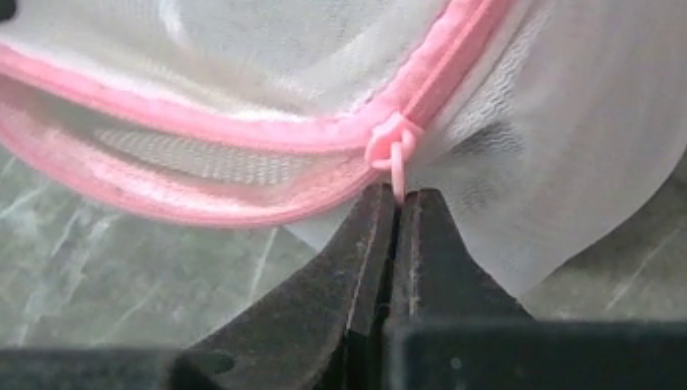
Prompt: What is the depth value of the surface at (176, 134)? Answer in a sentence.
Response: The camera depth at the surface at (176, 134) is 16.1 centimetres.

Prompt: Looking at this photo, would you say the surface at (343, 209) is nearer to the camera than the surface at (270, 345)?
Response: No

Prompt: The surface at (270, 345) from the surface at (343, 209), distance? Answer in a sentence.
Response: The segment joining the surface at (270, 345) and the surface at (343, 209) has a length of 7.1 centimetres.

